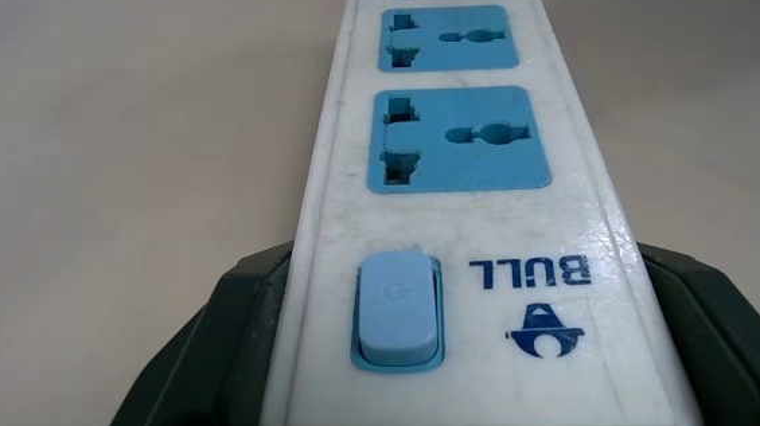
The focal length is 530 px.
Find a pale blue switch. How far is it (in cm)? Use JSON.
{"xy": [397, 311], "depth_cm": 7.1}
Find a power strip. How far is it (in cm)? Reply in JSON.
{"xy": [466, 206], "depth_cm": 8.8}
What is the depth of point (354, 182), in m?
0.094
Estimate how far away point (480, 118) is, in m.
0.105
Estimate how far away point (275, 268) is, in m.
0.081
